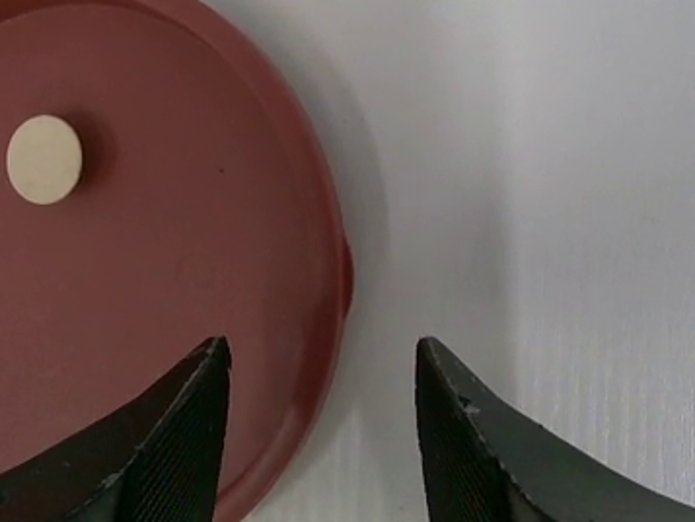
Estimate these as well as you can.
How far apart, point to point, are the spot at 359,57 and the spot at 240,386? Give it in m.
0.078

The spot at 370,308 to the spot at 456,267, how far? Give it in m.
0.021

please estimate depth for the spot at 651,398
Give it in m.
0.154

Tell me how far it is between the spot at 49,410 and the spot at 104,32. Give it in m.
0.093

Guess how far the spot at 240,386 is from the lens. Give it in m.
0.173

